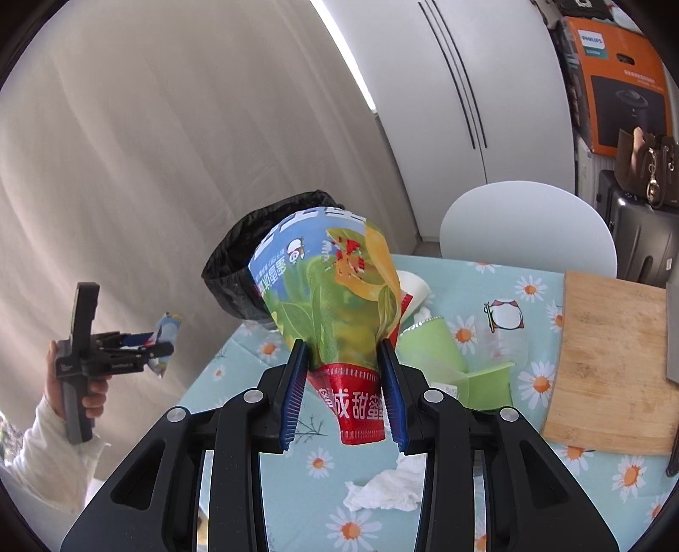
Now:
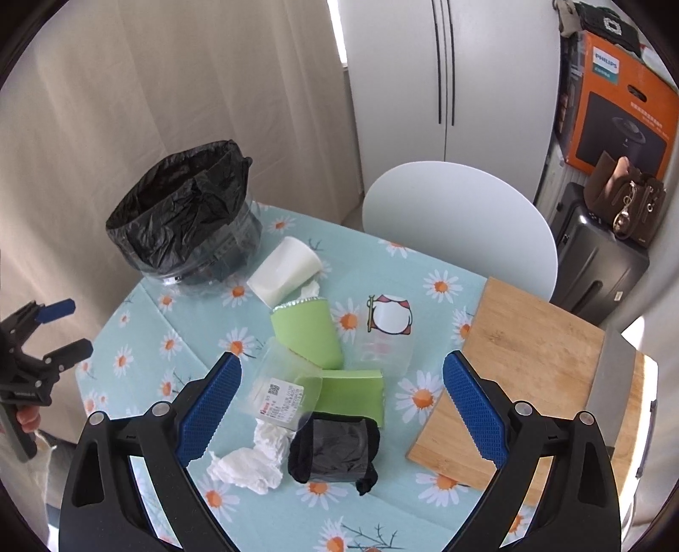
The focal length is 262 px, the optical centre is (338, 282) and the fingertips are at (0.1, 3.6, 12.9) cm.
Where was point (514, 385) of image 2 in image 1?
[609, 352]
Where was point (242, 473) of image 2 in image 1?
[390, 493]
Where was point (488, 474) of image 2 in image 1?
[608, 432]
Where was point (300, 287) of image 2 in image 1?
[412, 314]
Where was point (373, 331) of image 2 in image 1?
[496, 331]
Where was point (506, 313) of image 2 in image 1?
[586, 296]
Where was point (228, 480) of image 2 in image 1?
[373, 505]
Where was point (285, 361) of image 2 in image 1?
[435, 369]
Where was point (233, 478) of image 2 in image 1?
[379, 501]
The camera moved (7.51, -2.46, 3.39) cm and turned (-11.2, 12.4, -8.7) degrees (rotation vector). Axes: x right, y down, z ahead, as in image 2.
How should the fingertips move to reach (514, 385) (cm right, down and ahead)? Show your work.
Match in image 1: (609, 352)
Lens distortion: too large to triangulate
Depth by eye ~ 22.2 cm
Right of the camera ~ 19.2 cm
Down from the camera ~ 11.3 cm
Offset = (right, down, depth) - fingertips = (19.2, 11.3, 22.2) - (0.1, 3.6, 12.9) = (19.1, 7.7, 9.3) cm
Is that point where the fingertips would close? no
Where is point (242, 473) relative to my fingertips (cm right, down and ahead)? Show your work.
Match in image 1: (390, 493)
Lens distortion: too large to triangulate
Depth by eye ~ 20.5 cm
Right of the camera ~ -10.0 cm
Down from the camera ~ 19.8 cm
Offset = (right, down, depth) - fingertips = (-10.0, 19.8, 20.5) - (0.1, 3.6, 12.9) = (-10.1, 16.2, 7.6) cm
Is that point where the fingertips would close? no
